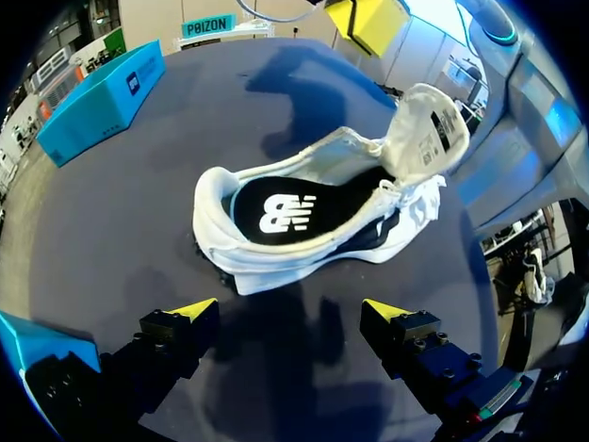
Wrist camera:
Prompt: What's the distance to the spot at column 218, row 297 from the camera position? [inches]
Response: 7.1 inches

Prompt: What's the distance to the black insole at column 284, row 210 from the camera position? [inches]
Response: 6.1 inches

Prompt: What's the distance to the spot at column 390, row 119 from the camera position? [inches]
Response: 14.3 inches

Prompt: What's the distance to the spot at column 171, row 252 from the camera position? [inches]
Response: 7.6 inches

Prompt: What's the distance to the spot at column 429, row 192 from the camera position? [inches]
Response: 6.6 inches

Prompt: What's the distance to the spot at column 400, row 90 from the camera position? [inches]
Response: 78.3 inches

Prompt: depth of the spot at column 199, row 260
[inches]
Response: 7.7 inches

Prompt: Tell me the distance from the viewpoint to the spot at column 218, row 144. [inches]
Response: 10.6 inches

